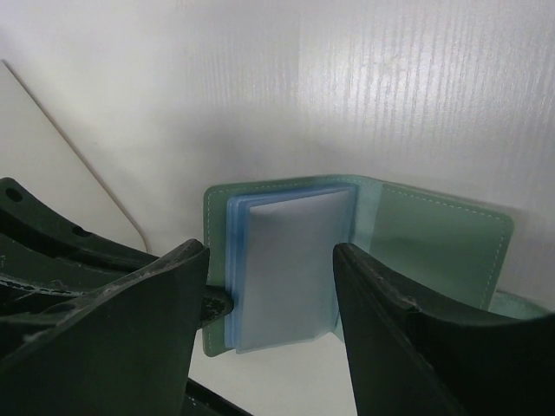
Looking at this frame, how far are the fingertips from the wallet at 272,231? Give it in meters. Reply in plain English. About 0.014 meters straight-line.
